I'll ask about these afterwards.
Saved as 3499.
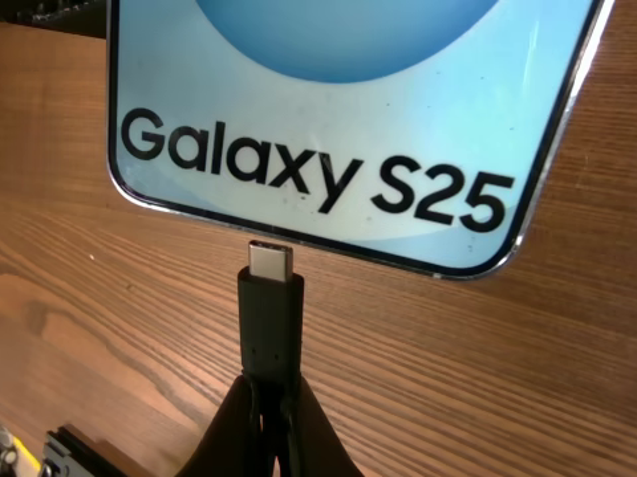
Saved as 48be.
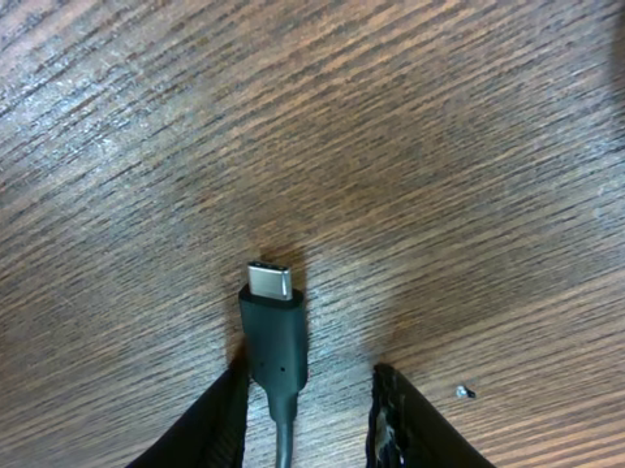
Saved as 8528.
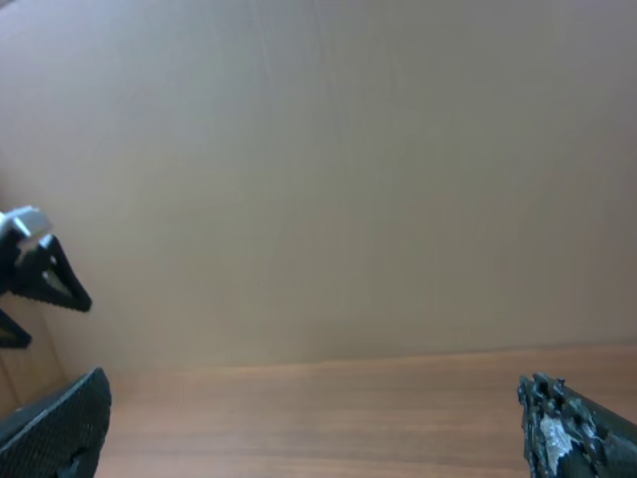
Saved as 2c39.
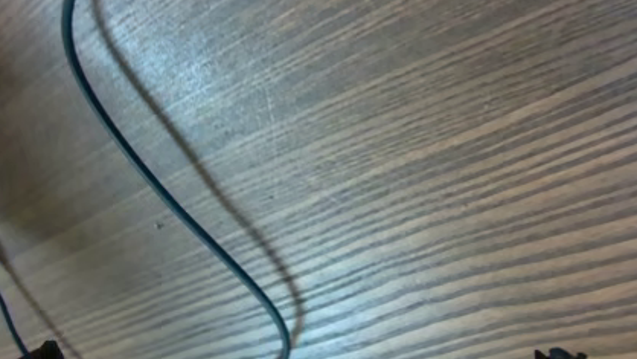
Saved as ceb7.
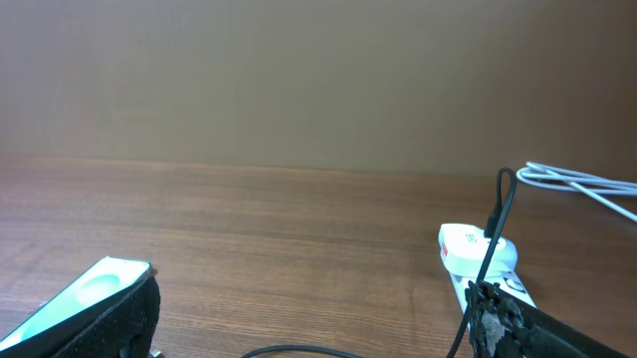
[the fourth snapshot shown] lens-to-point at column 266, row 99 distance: 18.6cm.
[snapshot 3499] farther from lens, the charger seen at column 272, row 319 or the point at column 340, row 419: The point at column 340, row 419.
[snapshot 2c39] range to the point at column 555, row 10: 14.8cm.
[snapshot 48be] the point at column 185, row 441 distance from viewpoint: 6.1cm.
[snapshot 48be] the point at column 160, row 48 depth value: 6.2cm.
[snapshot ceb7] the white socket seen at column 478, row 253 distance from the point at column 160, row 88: 59.8cm.
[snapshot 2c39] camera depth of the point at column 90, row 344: 28.5cm.
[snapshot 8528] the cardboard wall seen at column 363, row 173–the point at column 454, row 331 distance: 27.5cm.
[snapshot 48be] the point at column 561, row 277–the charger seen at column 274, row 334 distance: 5.7cm.
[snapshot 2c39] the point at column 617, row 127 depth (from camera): 15.6cm.
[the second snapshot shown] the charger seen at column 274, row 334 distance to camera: 8.4cm.
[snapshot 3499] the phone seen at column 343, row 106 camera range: 6.4cm.
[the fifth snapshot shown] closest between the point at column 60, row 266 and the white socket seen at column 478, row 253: The white socket seen at column 478, row 253.
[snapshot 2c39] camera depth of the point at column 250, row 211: 21.0cm.
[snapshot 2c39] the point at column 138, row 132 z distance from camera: 20.9cm.
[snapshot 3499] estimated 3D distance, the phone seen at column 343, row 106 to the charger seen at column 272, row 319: 4.3cm.
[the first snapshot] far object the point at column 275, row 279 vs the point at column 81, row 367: The point at column 81, row 367.
